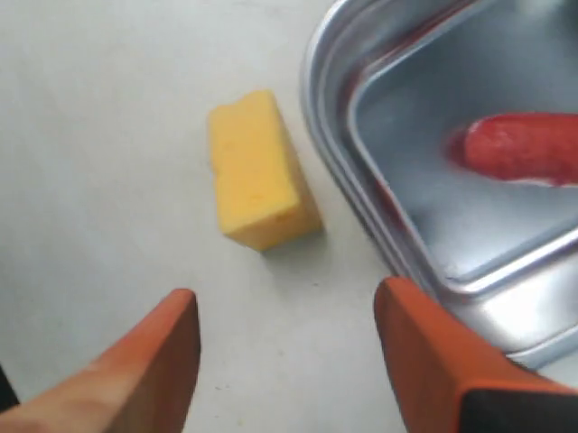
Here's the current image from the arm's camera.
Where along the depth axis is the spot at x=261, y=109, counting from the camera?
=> From the viewpoint of this photo, the spot at x=261, y=109 is 0.184 metres away.
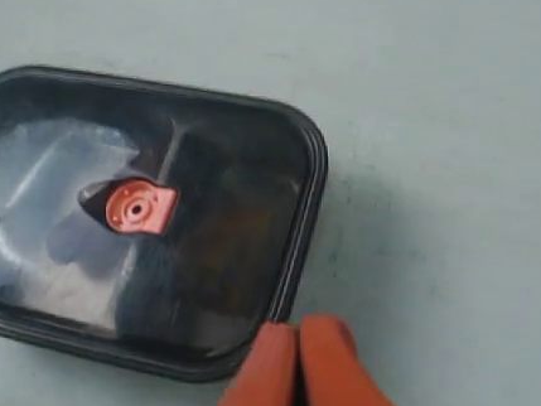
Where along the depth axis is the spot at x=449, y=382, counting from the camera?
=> From the viewpoint of this photo, the spot at x=449, y=382 is 0.322 metres away.
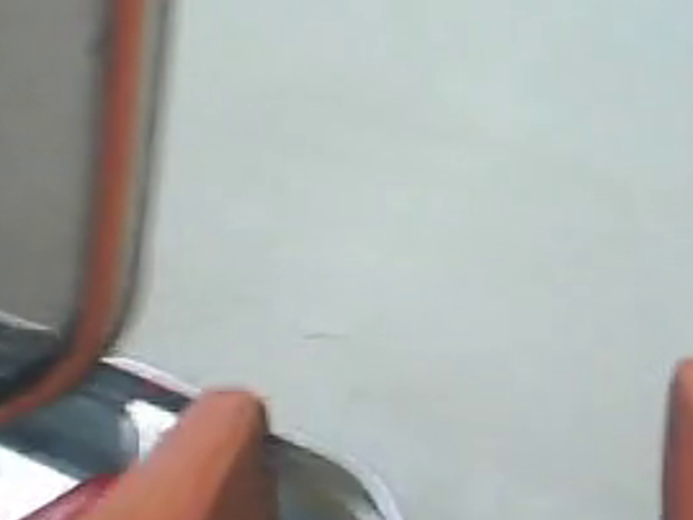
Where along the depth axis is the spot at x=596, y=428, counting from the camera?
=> From the viewpoint of this photo, the spot at x=596, y=428 is 0.436 metres away.
